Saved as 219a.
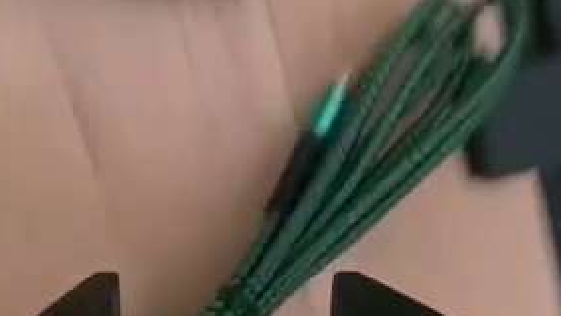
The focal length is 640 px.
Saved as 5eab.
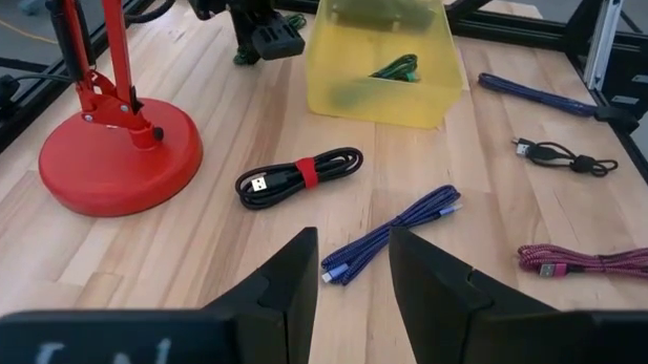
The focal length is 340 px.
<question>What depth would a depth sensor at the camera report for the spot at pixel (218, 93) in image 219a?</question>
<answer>about 14.2 cm</answer>
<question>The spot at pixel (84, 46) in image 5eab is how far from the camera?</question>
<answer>about 26.2 cm</answer>
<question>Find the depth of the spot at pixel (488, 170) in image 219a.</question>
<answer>about 16.8 cm</answer>
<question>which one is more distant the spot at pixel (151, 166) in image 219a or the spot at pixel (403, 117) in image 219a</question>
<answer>the spot at pixel (403, 117) in image 219a</answer>
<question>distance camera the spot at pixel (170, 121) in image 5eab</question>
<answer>about 36.5 cm</answer>
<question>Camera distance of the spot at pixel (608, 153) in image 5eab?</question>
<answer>about 43.9 cm</answer>
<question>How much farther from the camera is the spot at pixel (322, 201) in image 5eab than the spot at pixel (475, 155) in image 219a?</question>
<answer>18.0 cm</answer>
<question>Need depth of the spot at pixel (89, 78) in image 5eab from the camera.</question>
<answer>about 27.9 cm</answer>
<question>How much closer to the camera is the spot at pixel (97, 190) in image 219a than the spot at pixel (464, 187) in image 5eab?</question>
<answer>24.8 cm</answer>
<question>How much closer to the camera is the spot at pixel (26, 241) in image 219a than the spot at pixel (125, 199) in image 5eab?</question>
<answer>18.3 cm</answer>
